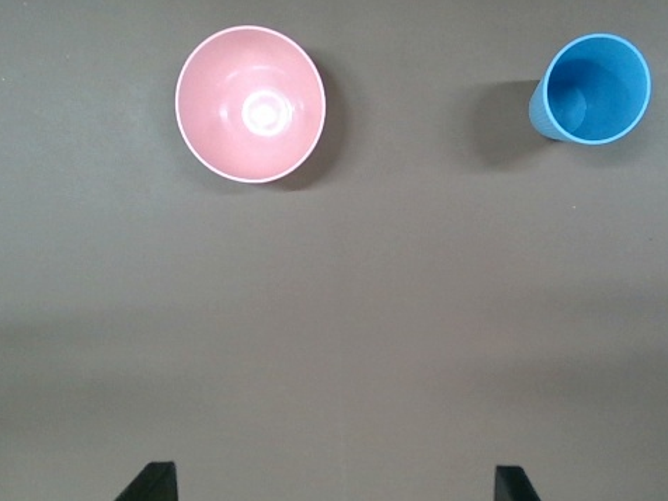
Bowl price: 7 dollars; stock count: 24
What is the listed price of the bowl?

7 dollars

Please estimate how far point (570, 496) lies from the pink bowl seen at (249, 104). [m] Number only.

0.528

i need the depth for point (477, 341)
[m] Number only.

0.549

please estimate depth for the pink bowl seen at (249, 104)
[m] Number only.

0.543

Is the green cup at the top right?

The cup at the top right is blue, not green.

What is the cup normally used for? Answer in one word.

Drinking

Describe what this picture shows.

A pink bowl and a blue cup sit apart on a plain grey surface, with two dark gripper tips at the bottom edge.

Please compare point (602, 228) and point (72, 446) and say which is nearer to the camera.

point (602, 228)

